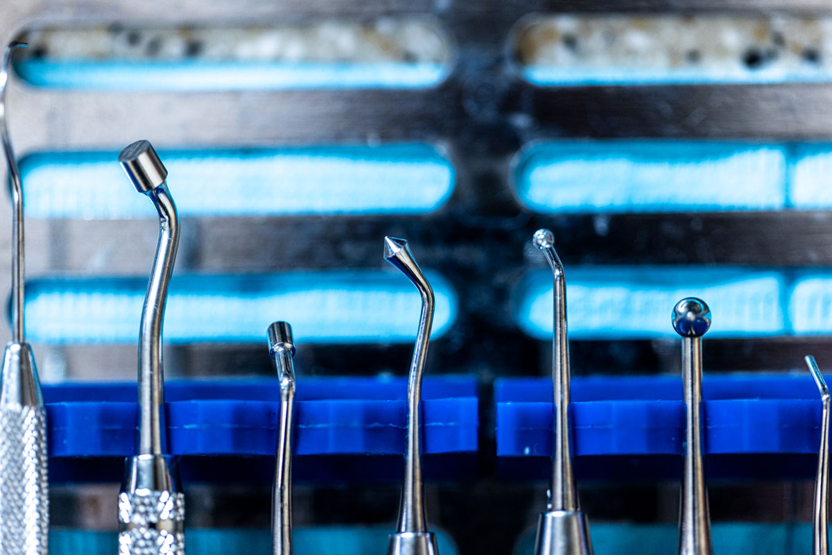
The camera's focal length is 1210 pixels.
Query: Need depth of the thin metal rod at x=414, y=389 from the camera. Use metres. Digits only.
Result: 0.153
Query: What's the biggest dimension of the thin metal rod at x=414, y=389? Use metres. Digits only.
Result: 0.037
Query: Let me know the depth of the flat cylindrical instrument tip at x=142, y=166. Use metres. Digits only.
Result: 0.146
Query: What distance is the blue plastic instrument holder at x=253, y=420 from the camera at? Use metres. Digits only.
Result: 0.154
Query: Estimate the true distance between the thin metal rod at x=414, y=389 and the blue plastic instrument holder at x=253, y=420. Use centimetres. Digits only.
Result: 2.1
